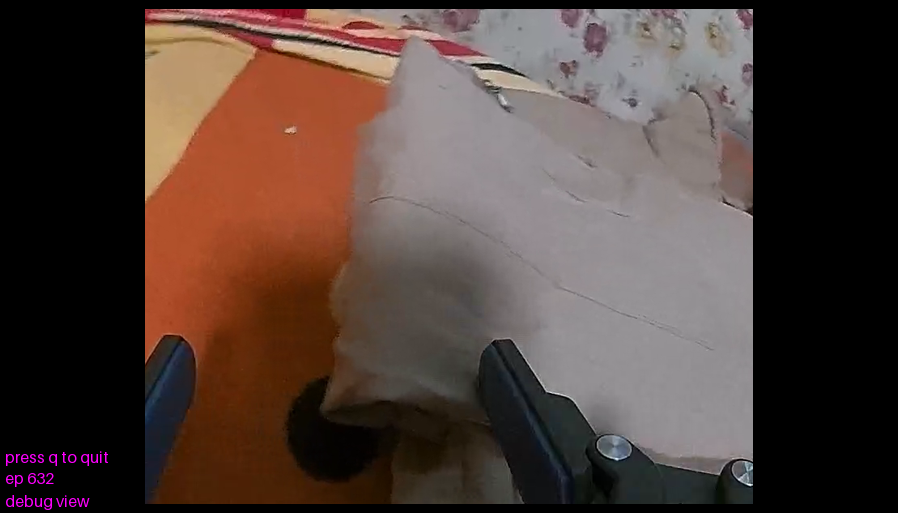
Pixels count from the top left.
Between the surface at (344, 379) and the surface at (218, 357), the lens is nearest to the surface at (344, 379).
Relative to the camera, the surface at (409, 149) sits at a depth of 15 centimeters.
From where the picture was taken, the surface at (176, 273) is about 15 centimeters away.
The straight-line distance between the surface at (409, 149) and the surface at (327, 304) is 6 centimeters.
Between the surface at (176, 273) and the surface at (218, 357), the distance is 3 centimeters.
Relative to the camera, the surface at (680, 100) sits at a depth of 33 centimeters.
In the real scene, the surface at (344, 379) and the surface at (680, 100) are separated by 32 centimeters, point to point.
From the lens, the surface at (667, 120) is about 32 centimeters away.
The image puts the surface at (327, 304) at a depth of 16 centimeters.
